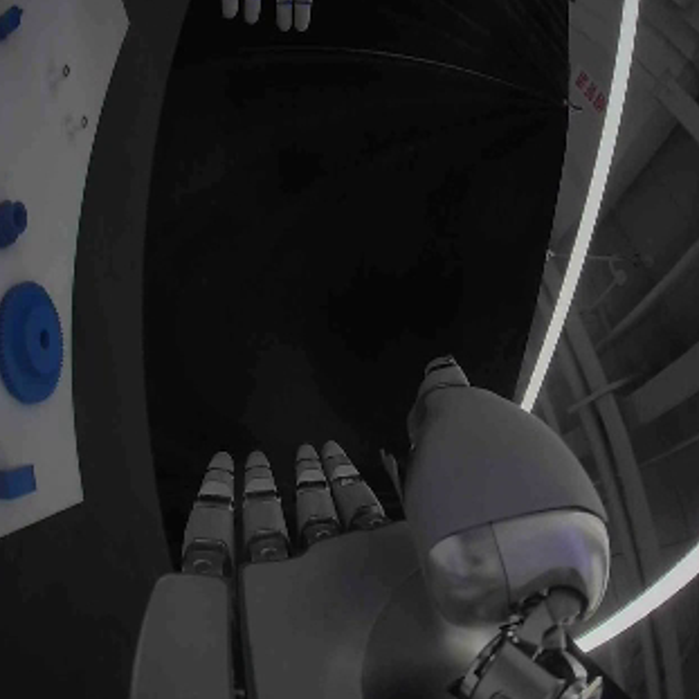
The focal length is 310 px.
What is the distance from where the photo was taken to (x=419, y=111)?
0.53 metres

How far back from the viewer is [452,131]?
0.54 metres

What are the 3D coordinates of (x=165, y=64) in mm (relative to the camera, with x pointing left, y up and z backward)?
(289, 335, -334)

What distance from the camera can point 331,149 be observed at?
0.56m

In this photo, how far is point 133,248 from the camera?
308 mm

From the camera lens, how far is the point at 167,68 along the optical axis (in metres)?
0.34

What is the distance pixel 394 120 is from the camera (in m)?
0.54

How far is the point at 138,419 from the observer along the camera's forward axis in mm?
304

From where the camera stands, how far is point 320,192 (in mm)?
600

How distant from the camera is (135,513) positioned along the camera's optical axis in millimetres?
265
